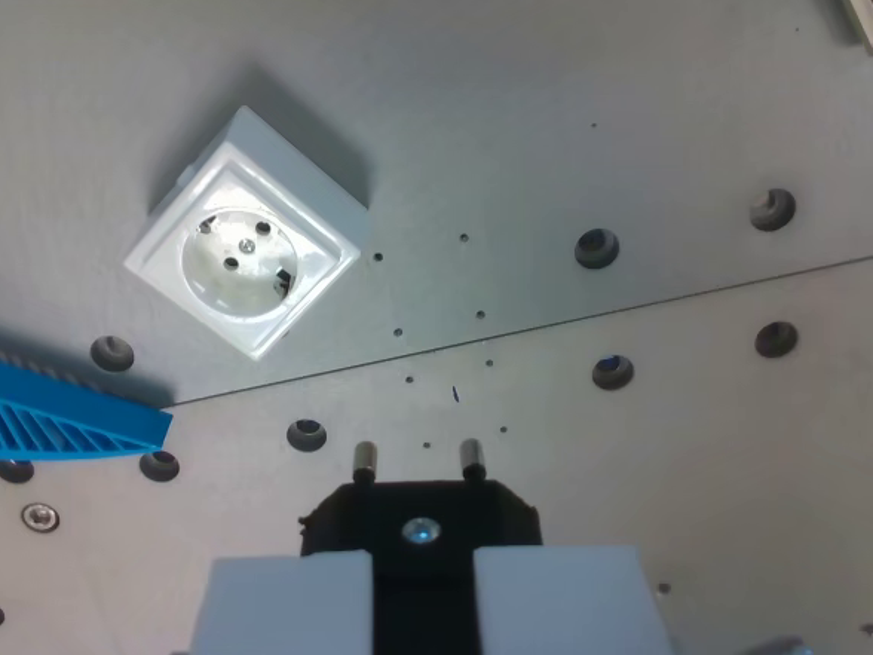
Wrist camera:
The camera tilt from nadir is 28°.
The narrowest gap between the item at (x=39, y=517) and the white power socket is 15.4 centimeters.
